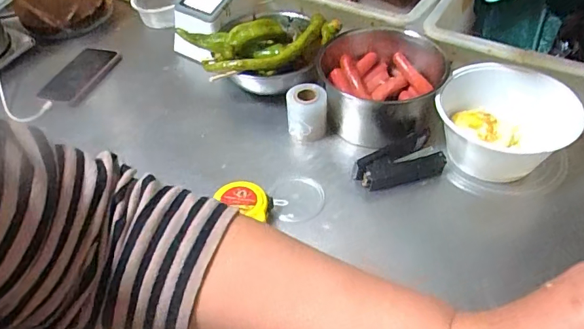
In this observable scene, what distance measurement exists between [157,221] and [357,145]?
42.9cm

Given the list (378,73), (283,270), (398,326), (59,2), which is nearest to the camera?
(398,326)

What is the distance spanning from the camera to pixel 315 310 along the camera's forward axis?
21.8 centimetres

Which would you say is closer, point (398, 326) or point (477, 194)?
point (398, 326)

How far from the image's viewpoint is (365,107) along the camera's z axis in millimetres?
582

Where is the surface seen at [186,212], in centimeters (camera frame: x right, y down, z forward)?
(-5.7, 2.6, 24.7)

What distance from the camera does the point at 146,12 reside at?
0.851 meters

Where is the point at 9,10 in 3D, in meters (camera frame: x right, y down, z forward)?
(-0.502, -0.274, 0.807)

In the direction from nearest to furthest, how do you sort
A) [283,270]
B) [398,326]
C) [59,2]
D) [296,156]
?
[398,326], [283,270], [296,156], [59,2]

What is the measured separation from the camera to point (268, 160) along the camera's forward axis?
62.0 centimetres

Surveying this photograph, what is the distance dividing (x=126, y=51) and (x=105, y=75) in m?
0.060

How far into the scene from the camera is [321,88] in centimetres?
61.9

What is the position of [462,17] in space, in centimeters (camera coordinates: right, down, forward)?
(27.5, -23.7, 73.2)

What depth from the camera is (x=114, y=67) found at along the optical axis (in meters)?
0.810

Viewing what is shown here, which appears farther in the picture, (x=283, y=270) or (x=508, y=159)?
(x=508, y=159)

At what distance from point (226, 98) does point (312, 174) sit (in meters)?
0.214

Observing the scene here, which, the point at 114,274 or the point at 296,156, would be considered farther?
the point at 296,156

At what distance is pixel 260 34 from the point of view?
0.669 metres

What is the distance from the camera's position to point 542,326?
179mm

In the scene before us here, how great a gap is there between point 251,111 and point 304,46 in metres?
0.123

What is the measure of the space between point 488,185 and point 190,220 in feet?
1.504

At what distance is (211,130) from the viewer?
27.57 inches
